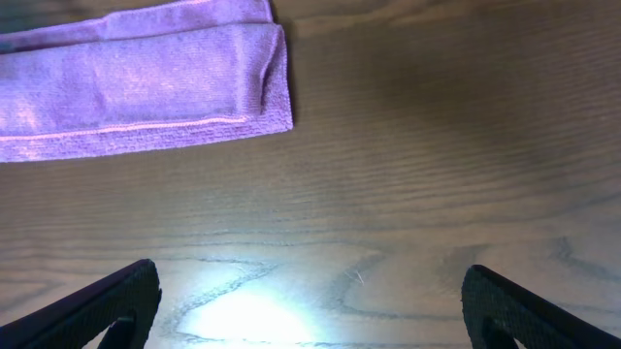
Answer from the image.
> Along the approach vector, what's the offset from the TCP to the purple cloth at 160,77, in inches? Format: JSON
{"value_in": 7}
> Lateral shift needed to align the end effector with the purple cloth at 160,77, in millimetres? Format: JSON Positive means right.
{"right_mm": -119}
